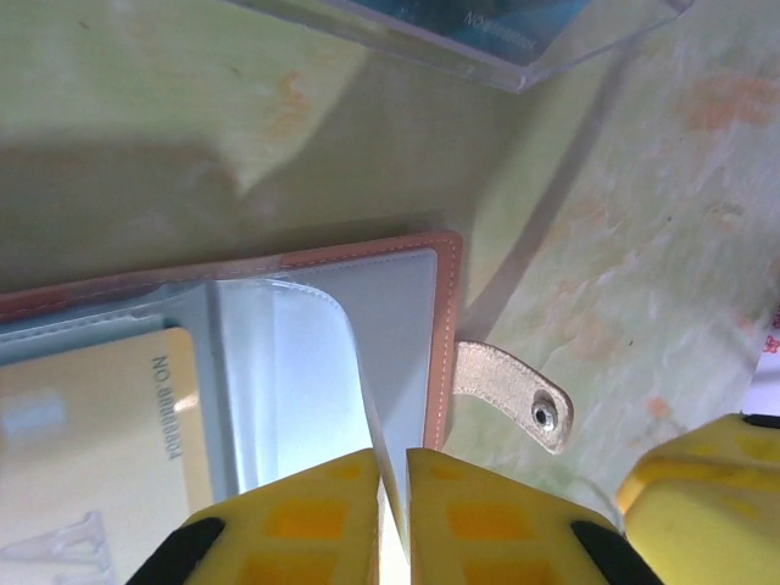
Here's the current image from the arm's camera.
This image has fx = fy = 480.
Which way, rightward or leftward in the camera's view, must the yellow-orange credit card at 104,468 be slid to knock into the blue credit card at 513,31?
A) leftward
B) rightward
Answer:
B
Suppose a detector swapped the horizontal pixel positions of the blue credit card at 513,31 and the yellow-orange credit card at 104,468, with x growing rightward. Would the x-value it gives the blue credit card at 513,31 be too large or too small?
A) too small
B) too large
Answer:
A
